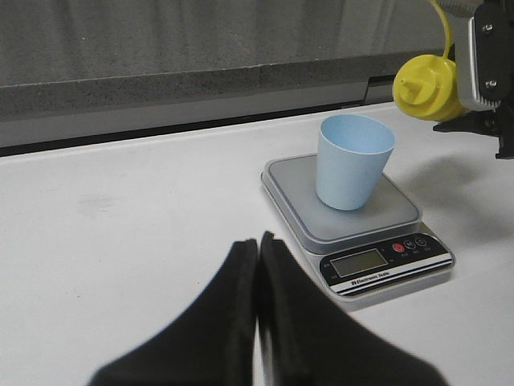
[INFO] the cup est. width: 0.07 m
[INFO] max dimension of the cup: 0.10 m
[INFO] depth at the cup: 0.43 m
